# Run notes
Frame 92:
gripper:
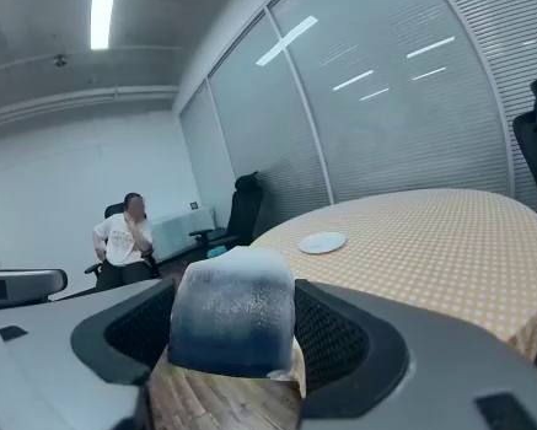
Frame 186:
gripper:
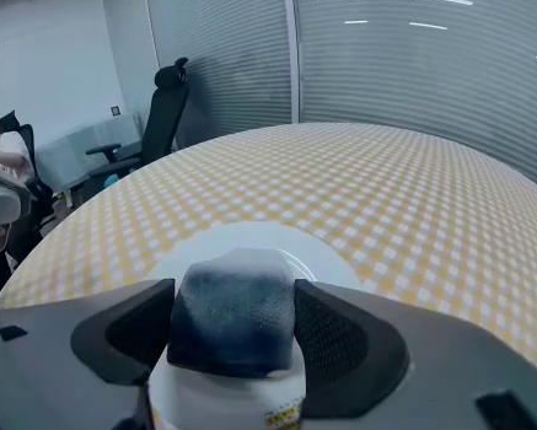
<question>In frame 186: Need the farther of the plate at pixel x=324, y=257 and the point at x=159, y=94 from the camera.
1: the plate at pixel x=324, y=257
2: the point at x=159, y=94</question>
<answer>2</answer>
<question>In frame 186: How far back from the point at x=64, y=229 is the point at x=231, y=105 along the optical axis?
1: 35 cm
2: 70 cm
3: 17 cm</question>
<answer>2</answer>
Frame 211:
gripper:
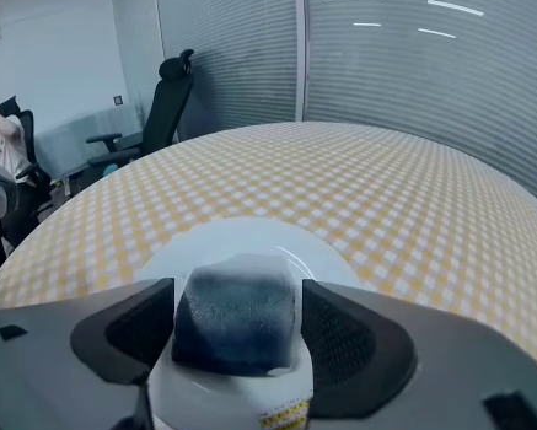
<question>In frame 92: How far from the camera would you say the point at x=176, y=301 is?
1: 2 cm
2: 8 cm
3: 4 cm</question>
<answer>2</answer>
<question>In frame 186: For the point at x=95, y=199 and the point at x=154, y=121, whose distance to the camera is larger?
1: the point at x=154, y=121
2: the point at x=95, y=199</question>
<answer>1</answer>
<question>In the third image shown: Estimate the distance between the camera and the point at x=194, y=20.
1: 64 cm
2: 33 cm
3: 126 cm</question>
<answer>1</answer>
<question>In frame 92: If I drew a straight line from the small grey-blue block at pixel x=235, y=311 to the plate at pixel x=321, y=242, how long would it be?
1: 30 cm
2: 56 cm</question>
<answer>2</answer>
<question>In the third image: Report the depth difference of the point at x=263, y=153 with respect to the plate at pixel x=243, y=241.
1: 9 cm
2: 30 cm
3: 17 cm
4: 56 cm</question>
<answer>3</answer>
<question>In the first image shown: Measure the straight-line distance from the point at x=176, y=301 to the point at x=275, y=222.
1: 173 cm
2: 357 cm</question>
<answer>1</answer>
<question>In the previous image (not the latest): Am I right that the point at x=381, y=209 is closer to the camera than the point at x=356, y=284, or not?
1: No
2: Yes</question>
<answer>1</answer>
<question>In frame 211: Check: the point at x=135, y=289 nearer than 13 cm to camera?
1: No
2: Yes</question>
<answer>2</answer>
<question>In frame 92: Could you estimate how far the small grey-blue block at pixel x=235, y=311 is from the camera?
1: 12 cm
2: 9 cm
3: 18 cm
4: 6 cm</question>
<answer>2</answer>
